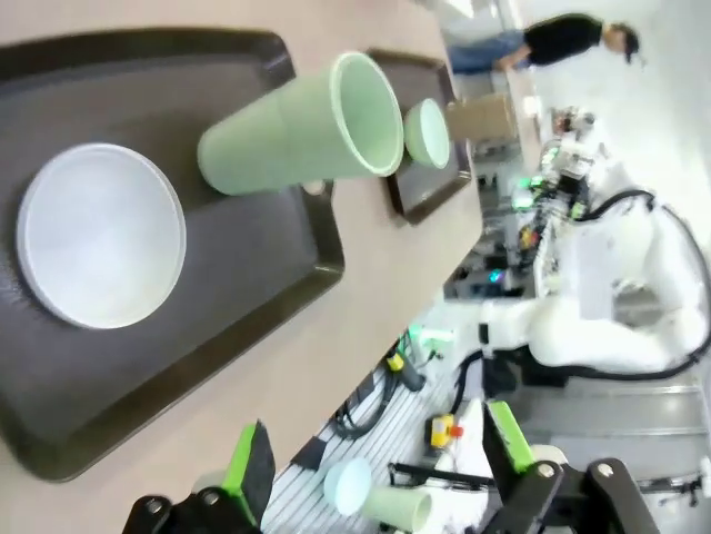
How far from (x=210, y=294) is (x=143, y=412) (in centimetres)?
12.4

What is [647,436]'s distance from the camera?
2.788 meters

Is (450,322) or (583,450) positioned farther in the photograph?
(583,450)

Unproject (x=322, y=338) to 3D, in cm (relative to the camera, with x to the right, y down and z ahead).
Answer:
(-3.1, 7.7, 48.6)

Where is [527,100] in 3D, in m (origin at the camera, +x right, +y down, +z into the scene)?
(1.078, -1.053, 2.113)

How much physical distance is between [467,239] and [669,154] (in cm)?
402.8

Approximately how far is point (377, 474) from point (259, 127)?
0.796 m

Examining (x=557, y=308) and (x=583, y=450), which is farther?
(x=583, y=450)

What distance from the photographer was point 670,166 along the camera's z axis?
126.60 inches

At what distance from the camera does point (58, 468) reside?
19.8 centimetres

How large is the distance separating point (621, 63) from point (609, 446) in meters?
3.743

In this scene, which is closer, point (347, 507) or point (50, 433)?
point (50, 433)

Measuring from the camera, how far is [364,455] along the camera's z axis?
80.2cm

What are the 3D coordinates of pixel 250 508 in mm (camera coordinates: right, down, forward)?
(-27, 64, 96)

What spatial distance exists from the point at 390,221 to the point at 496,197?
6.250 ft

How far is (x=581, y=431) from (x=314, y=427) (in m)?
3.669

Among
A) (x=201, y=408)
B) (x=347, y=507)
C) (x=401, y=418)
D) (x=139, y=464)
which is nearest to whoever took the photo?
(x=139, y=464)

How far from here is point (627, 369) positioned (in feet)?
2.409

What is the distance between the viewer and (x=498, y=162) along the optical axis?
225.6 cm

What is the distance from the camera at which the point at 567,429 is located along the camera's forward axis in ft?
10.472

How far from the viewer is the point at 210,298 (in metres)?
0.350

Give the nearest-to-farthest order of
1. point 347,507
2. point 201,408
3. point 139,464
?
point 139,464, point 201,408, point 347,507

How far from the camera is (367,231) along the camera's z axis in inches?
22.51
